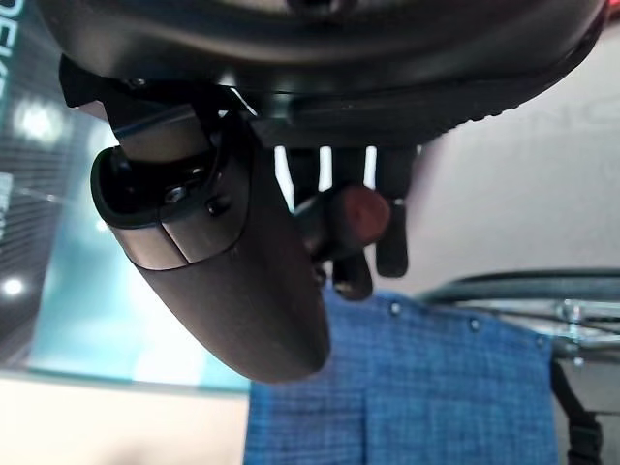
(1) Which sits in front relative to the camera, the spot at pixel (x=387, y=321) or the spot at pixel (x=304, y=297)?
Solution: It's the spot at pixel (x=304, y=297).
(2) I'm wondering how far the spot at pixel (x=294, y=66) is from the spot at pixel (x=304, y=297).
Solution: roughly 56 mm
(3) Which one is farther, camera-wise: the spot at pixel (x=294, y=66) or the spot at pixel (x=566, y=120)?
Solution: The spot at pixel (x=566, y=120) is further.
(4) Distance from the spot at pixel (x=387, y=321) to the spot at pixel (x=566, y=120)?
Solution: roughly 768 mm
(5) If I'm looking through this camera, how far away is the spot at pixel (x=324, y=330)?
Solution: About 94 mm from the camera.
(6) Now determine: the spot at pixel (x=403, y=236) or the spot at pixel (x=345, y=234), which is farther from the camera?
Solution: The spot at pixel (x=403, y=236), by depth.
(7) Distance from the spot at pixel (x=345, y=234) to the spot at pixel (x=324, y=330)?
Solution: About 33 mm, straight-line.
